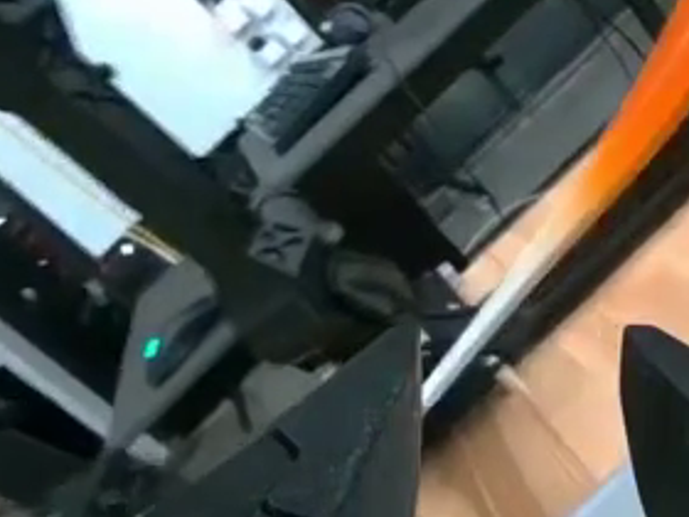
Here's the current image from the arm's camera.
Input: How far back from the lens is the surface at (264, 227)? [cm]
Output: 50.8 cm
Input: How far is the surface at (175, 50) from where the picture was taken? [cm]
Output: 316.5 cm
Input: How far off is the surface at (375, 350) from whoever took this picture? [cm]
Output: 9.7 cm
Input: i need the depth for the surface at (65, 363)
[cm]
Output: 356.4 cm
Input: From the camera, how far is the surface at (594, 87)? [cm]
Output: 332.6 cm
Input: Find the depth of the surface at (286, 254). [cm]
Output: 50.2 cm
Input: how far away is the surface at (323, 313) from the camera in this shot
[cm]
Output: 50.1 cm
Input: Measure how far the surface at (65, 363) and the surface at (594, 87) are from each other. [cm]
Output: 253.8 cm
